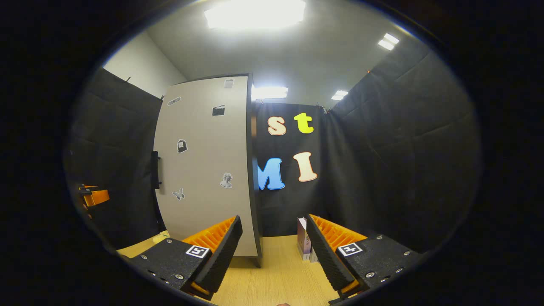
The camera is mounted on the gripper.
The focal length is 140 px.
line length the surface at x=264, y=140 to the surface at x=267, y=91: 6.6 ft
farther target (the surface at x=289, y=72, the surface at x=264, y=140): The surface at x=289, y=72
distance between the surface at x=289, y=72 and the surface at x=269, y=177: 7.3 ft
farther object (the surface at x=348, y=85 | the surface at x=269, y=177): The surface at x=348, y=85
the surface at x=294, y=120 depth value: 4.4 ft
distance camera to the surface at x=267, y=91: 8.7 ft
